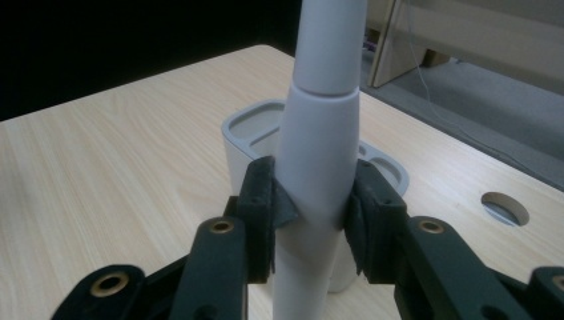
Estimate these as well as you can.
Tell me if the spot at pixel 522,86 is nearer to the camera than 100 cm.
Nope
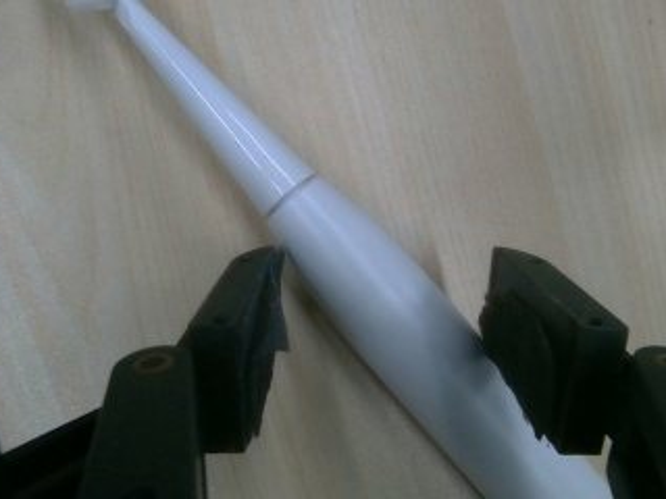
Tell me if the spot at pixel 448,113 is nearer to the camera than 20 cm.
Yep
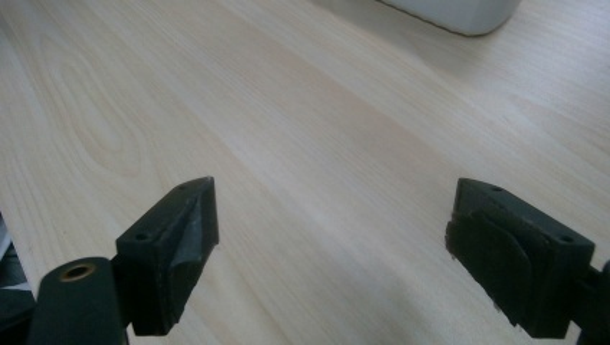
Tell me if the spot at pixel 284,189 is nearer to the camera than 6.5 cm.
Nope
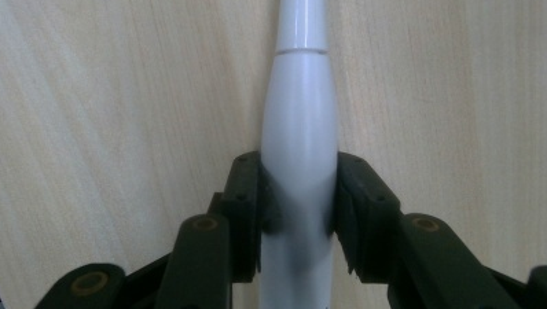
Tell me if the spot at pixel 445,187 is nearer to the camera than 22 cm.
Yep
